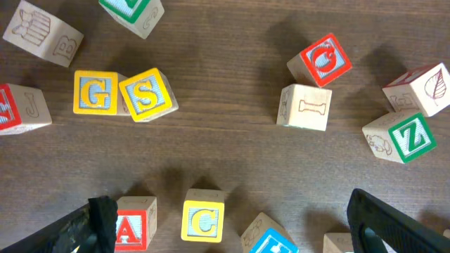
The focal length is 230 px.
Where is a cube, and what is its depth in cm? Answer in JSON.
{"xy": [416, 93], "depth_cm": 17.0}
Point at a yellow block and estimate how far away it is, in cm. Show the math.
Position in the image: (144, 91)
Opposite edges: (138, 74), (155, 115)
Size in the image = sqrt((155 - 138)**2 + (115 - 74)**2) = 44 px
Actual size ~ 3.1 cm
Distance from the camera = focal length * actual size / size in the image = 230 * 3.1 / 44 = 16.2 cm
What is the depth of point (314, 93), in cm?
16.7
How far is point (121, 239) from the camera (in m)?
0.164
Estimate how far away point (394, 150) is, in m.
0.173
